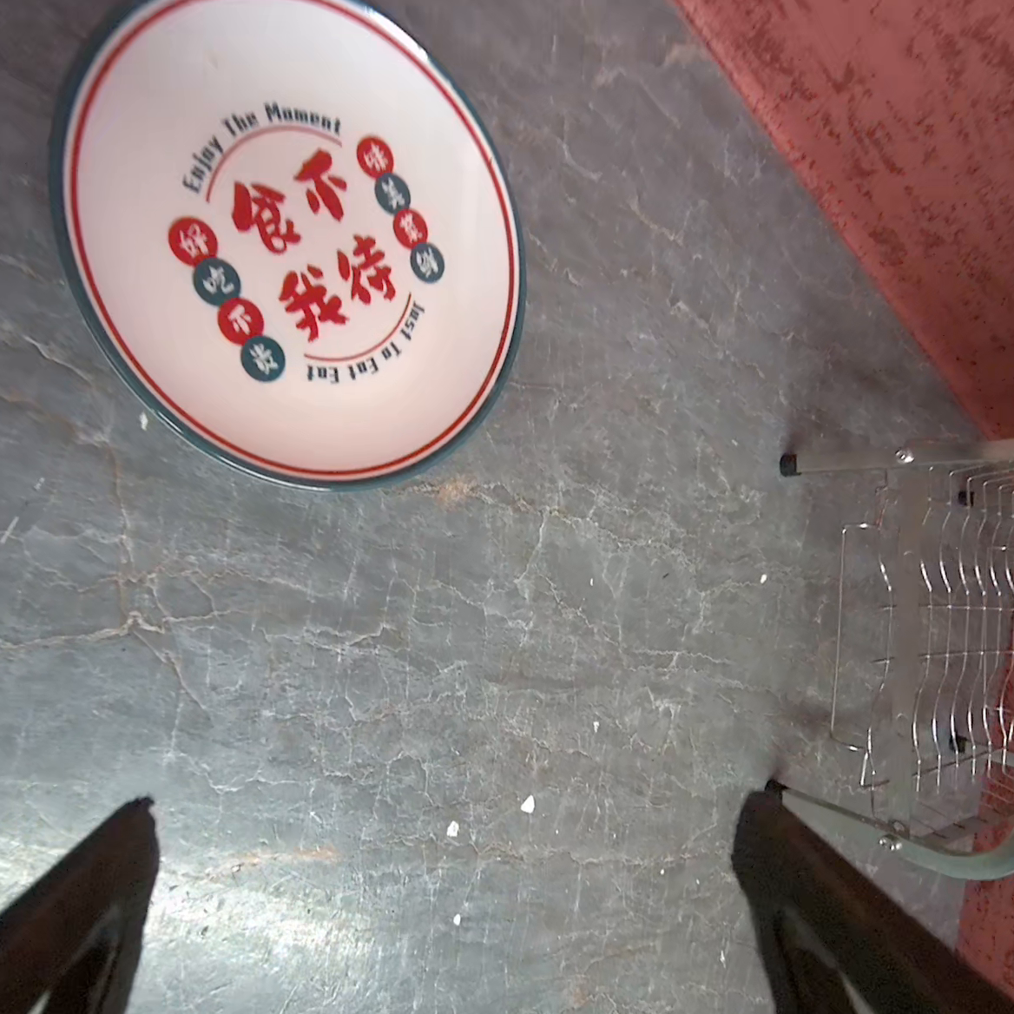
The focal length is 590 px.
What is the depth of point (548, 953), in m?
0.33
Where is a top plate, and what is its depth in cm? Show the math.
Location: (288, 219)
Edges: (62, 256), (511, 205)
Span in the image = √((511 − 62)² + (256 − 205)²) = 452 px
Physical span ≈ 19.6 cm
Distance from the camera = focal length × physical span / span in the image = 590 × 19.6 / 452 = 25.6 cm
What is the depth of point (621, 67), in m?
0.37
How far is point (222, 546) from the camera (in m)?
0.25
